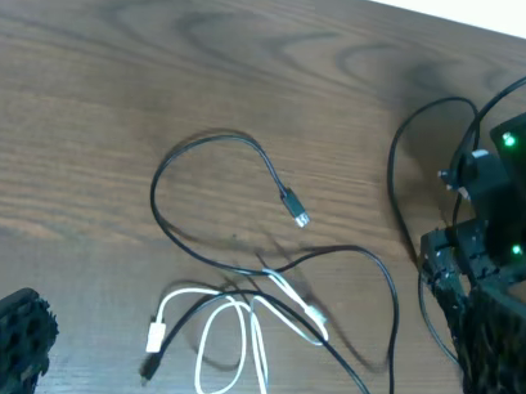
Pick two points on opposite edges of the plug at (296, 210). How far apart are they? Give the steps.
Actual size ≈ 4.2 cm
Opposite edges: (285, 192), (305, 224)
Apparent size = √((305 - 285)² + (224 - 192)²) = 38 px
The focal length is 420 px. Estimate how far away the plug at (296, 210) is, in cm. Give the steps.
Distance = focal length × actual size / apparent size = 420 × 4.2 / 38 = 46.4 cm
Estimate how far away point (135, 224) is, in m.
0.422
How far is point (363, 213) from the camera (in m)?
0.499
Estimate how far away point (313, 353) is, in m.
0.441
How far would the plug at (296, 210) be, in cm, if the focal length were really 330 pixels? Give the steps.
Distance = focal length × actual size / apparent size = 330 × 4.2 / 38 = 36.5 cm
